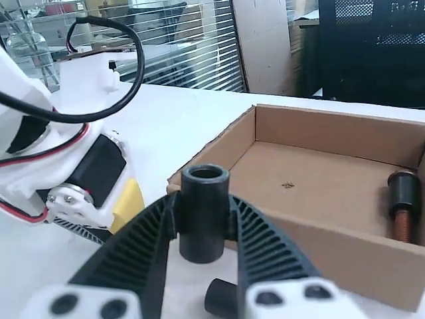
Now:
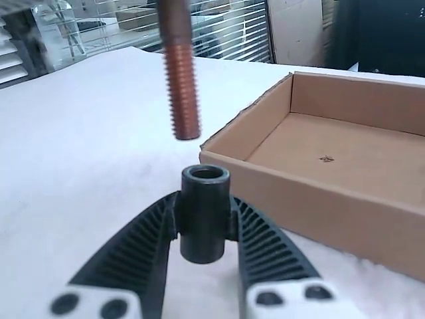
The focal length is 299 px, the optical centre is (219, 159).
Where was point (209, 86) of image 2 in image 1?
[181, 116]
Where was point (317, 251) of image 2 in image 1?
hidden
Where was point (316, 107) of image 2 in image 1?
[278, 136]
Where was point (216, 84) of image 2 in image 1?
[187, 114]
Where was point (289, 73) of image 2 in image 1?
[252, 105]
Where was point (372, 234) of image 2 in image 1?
[323, 257]
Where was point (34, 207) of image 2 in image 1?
[5, 245]
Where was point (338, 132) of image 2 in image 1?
[298, 159]
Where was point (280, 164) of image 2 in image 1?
[245, 192]
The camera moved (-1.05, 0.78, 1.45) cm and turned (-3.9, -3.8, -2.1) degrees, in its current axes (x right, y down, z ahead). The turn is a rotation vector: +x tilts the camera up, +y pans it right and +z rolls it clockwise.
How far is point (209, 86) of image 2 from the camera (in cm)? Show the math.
Same point in image 1: (181, 116)
Lens distortion: small
Without the rotation = (181, 116) rotated by (3.9, 3.8, 2.1) degrees = (203, 94)
Parallax in y = 94 - 86 = 8 px, too small to triangulate
Depth by eye ~ 41.2 cm
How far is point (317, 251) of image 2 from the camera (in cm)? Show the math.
Same point in image 1: hidden, so can't triangulate
Depth by eye ~ 17.1 cm
